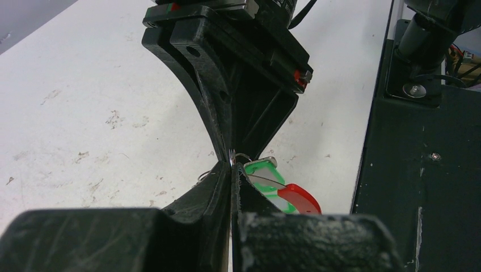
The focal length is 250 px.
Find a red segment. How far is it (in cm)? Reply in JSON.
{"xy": [292, 192], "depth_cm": 17.2}
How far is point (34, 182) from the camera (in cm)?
32.2
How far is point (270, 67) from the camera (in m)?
0.145
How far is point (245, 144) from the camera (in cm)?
17.3
